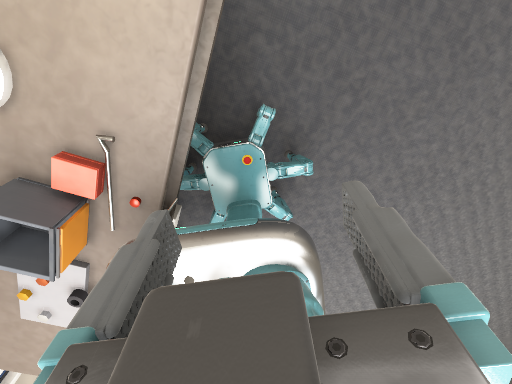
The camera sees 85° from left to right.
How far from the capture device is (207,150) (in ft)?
4.08

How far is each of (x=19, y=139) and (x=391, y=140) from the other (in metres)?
1.52

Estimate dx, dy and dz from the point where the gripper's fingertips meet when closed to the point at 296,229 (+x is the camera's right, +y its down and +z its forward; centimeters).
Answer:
(8.5, 6.5, 43.6)

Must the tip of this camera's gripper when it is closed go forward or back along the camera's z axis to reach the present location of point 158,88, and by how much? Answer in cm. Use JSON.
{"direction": "forward", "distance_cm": 49.0}

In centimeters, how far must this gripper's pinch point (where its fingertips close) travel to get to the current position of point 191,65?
58.1

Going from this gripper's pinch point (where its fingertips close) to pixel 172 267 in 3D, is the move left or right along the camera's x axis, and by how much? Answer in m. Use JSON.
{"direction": "left", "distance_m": 0.045}

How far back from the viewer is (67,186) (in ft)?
2.34

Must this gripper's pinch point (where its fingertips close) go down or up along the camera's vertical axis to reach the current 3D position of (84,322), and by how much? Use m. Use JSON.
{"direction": "down", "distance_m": 0.029}

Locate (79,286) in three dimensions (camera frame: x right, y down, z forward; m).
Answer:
(-0.576, 0.308, 0.911)

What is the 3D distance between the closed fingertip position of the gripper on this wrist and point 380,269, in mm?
72

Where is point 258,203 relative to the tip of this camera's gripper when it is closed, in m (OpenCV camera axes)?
(0.011, 0.040, 1.163)

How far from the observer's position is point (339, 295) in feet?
6.59

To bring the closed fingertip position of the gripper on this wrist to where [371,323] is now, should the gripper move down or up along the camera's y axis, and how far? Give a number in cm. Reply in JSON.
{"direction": "down", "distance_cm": 1.6}

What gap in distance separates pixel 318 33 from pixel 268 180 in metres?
0.69

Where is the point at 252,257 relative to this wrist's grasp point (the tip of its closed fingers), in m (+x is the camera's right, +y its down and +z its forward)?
(-0.008, 0.120, 0.414)

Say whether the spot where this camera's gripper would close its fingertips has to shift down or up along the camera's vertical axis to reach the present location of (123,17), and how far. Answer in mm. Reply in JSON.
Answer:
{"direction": "up", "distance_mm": 378}

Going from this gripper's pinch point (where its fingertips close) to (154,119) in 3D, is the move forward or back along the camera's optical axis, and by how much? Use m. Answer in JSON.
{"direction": "forward", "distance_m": 0.524}

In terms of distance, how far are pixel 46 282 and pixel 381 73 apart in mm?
1567

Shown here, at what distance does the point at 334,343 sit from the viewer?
62 mm

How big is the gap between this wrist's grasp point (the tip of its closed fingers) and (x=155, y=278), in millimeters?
61
